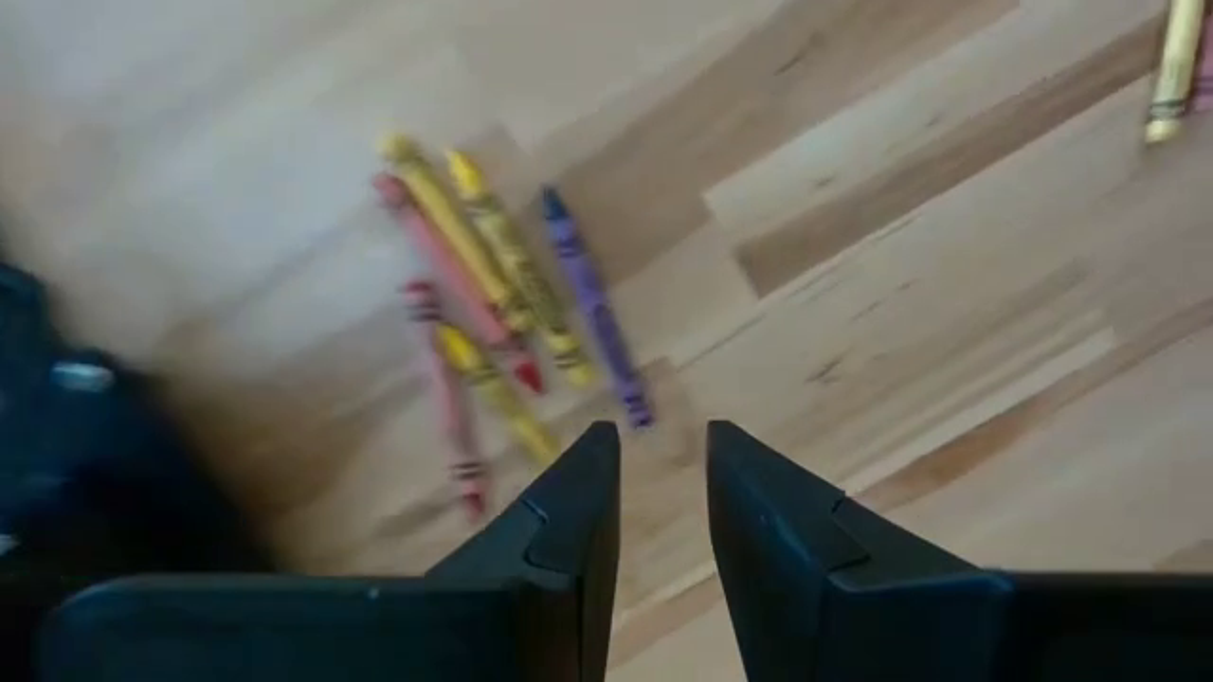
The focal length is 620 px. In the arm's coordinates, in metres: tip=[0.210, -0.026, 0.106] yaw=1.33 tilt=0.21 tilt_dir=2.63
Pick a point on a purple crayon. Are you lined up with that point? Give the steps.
Purple crayon: at (561, 228)
Spot straight below the gripper: (621, 350)
Error right in the image ≈ -0.022 m
Error up in the image ≈ 0.044 m
Image right, in the arm's axes = (cos(yaw), sin(yaw)) = (cos(1.33), sin(1.33)) = (0.238, 0.971)
Image up, in the arm's axes = (-sin(yaw), cos(yaw)) = (-0.971, 0.238)
Move = error right × image right + error up × image up = -0.022 × (0.238, 0.971) + 0.044 × (-0.971, 0.238) = (-0.048, -0.011) m
New position = tip + move = (0.210, -0.026) + (-0.048, -0.011) = (0.162, -0.037) m
Length of the move = √((-0.048)² + (-0.011)²) = 0.049 m
Lined up (within 0.02 m)? 0.049 ≥ 0.02, so no
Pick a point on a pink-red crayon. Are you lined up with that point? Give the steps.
Pink-red crayon: at (499, 338)
Spot straight below the gripper: (621, 350)
Error right in the image ≈ -0.044 m
Error up in the image ≈ 0.005 m
Image right, in the arm's axes = (cos(yaw), sin(yaw)) = (cos(1.33), sin(1.33)) = (0.238, 0.971)
Image up, in the arm's axes = (-sin(yaw), cos(yaw)) = (-0.971, 0.238)
Move = error right × image right + error up × image up = -0.044 × (0.238, 0.971) + 0.005 × (-0.971, 0.238) = (-0.015, -0.042) m
New position = tip + move = (0.210, -0.026) + (-0.015, -0.042) = (0.195, -0.068) m
Length of the move = √((-0.015)² + (-0.042)²) = 0.045 m
Lined up (within 0.02 m)? 0.045 ≥ 0.02, so no
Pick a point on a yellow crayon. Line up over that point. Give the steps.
Yellow crayon: at (486, 211)
Spot straight below the gripper: (621, 350)
Error right in the image ≈ -0.048 m
Error up in the image ≈ 0.050 m
Image right, in the arm's axes = (cos(yaw), sin(yaw)) = (cos(1.33), sin(1.33)) = (0.238, 0.971)
Image up, in the arm's axes = (-sin(yaw), cos(yaw)) = (-0.971, 0.238)
Move = error right × image right + error up × image up = -0.048 × (0.238, 0.971) + 0.050 × (-0.971, 0.238) = (-0.060, -0.035) m
New position = tip + move = (0.210, -0.026) + (-0.060, -0.035) = (0.150, -0.061) m
Length of the move = √((-0.060)² + (-0.035)²) = 0.069 m
Lined up before moving (within 0.02 m)? 0.069 ≥ 0.02, so no
